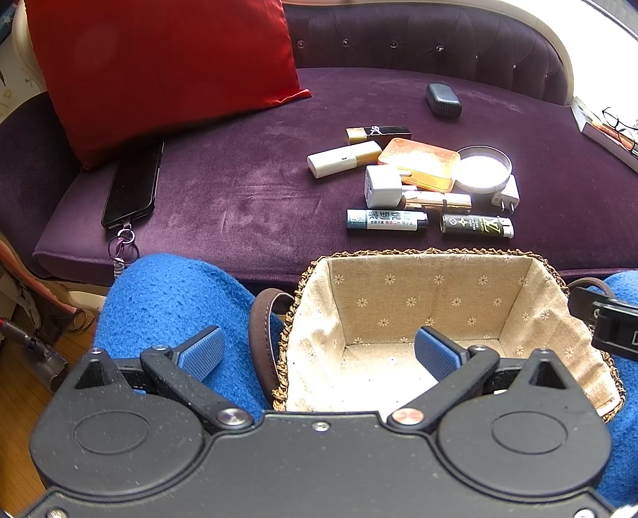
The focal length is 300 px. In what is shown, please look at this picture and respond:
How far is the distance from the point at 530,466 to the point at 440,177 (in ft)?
0.892

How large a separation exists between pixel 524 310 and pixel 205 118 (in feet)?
1.530

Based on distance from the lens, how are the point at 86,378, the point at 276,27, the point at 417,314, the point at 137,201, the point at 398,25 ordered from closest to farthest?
the point at 86,378
the point at 417,314
the point at 137,201
the point at 276,27
the point at 398,25

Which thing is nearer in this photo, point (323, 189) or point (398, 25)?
point (323, 189)

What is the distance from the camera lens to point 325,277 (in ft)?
0.803

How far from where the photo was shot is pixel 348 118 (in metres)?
0.379

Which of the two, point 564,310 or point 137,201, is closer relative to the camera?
point 564,310

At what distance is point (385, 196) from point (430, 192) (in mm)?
48

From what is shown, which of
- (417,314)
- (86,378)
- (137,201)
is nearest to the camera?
(86,378)

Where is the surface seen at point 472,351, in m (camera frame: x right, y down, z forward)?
(0.052, 0.032, 0.092)

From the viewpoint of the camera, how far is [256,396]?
0.478ft

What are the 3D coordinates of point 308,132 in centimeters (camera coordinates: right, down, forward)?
(-2.0, -16.5, 36.1)

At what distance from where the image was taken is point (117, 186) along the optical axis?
315 millimetres

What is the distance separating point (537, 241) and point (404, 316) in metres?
0.169

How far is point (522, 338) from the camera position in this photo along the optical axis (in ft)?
0.757

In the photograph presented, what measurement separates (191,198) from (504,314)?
0.355m

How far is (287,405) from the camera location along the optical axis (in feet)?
0.482

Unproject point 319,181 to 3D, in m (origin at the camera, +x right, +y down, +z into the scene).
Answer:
(-0.005, -0.083, 0.308)

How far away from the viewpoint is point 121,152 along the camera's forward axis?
14.12 inches

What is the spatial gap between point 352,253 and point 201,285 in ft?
0.446

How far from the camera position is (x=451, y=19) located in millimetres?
409

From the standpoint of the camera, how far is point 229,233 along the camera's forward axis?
0.280 meters

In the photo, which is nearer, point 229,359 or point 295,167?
point 229,359
